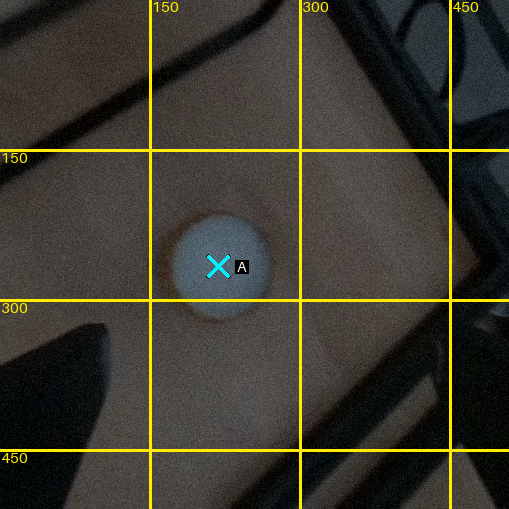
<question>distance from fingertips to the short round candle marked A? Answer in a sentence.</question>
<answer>The distance separating the short round candle marked A from the fingertips is 136mm.</answer>
